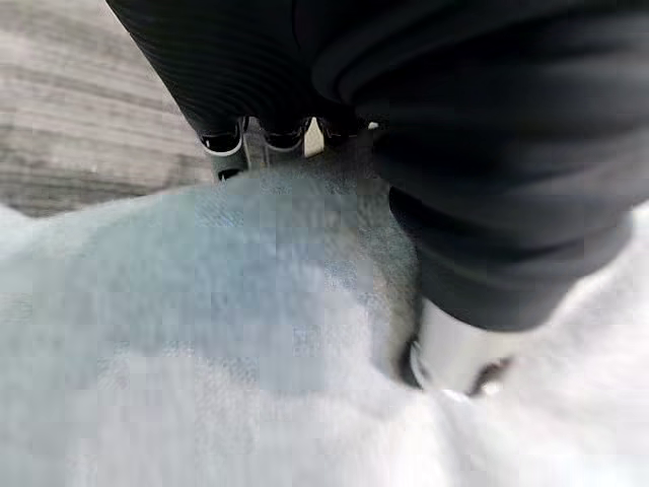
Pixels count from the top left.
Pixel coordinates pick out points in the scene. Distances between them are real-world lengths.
distance from pixel (306, 69) to pixel (393, 185) is roughly 3.5cm
Seen from the camera, pixel (306, 69) lies at a depth of 7.5cm.
Measured from the camera, pixel (466, 131) is 5.1cm away.
The scene depth at pixel (28, 431) is 8.0cm.
Pixel (10, 457) appears at a camera distance of 7.8cm.
Pixel (467, 296) appears at a camera distance of 7.1cm.
Pixel (491, 262) has a depth from the camera of 6.0cm.
